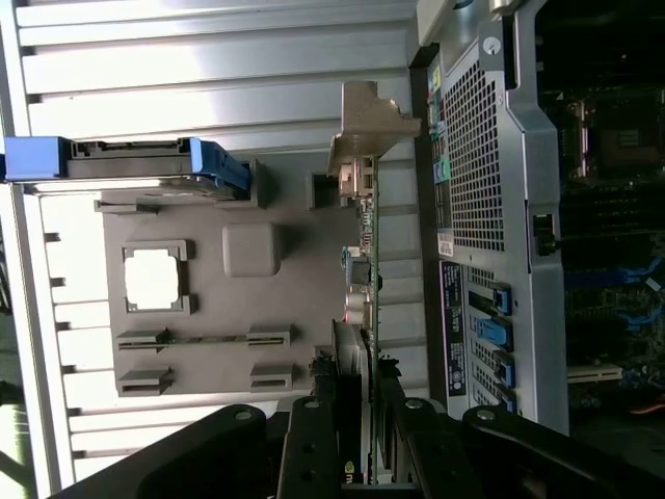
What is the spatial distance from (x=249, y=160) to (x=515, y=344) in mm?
223

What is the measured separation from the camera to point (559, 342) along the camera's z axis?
19.8 cm

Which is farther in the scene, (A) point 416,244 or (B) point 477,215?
(A) point 416,244

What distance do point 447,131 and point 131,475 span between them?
29.1cm

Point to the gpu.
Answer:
[366, 261]

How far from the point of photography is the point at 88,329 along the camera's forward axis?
369 mm

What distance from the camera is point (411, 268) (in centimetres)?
36.5

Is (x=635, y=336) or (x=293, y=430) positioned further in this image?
(x=635, y=336)

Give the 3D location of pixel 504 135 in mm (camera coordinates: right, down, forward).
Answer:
(90, -62, 212)

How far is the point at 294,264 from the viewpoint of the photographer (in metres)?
0.359

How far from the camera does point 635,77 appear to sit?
0.336m

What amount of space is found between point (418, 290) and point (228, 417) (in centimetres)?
28.5

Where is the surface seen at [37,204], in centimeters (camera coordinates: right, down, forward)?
(-26.0, -4.5, 35.9)

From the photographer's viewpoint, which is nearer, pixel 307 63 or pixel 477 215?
pixel 477 215

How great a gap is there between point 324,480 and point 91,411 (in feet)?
1.274

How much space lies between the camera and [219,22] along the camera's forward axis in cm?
34.9

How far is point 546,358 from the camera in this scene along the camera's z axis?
199 mm

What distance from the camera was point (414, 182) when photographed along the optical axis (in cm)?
36.0
